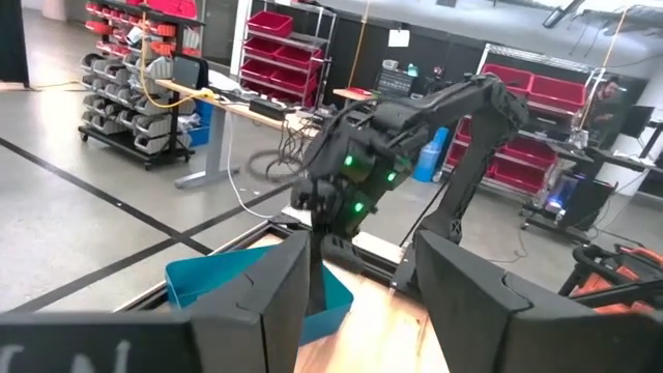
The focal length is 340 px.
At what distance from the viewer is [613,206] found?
386.2cm

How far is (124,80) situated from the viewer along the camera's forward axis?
2760 mm

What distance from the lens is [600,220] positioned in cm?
373.2

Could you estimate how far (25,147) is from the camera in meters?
2.764

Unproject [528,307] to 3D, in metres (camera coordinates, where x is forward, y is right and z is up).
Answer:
(0.060, 0.035, -0.021)

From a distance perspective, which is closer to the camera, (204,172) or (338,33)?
(204,172)

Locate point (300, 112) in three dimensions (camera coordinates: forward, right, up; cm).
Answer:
(247.3, -24.5, 56.8)

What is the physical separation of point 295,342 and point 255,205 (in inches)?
111.45

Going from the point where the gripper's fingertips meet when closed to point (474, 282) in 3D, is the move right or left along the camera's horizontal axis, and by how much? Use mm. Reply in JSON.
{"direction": "right", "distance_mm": 19}

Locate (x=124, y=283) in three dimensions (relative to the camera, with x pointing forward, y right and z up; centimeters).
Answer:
(169.5, -106.8, -47.9)

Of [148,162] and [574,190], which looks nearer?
[148,162]

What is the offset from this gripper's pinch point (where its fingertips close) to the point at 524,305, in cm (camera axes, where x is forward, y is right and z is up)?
(-4.9, 2.5, -0.2)

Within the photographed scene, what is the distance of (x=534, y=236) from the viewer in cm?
355.6

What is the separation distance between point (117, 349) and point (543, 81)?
195.03 inches

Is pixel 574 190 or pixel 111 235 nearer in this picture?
pixel 111 235

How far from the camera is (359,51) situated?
503.6cm

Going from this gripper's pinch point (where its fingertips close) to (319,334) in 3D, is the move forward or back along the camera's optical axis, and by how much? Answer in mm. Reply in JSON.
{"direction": "forward", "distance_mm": 424}

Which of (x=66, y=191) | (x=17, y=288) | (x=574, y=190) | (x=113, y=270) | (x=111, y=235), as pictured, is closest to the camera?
(x=17, y=288)

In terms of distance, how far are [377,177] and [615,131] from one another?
14.563ft

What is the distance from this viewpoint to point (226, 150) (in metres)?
3.106

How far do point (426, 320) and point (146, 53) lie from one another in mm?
2852

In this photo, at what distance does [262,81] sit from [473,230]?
383.5 centimetres

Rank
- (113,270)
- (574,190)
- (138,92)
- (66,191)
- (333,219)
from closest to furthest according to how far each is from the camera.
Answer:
(333,219) → (113,270) → (66,191) → (138,92) → (574,190)

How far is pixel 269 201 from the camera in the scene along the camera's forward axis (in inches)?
117.46

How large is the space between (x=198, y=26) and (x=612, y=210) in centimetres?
480.7

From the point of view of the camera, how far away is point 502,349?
0.061 metres

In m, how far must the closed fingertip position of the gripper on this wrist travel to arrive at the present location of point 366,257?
0.686
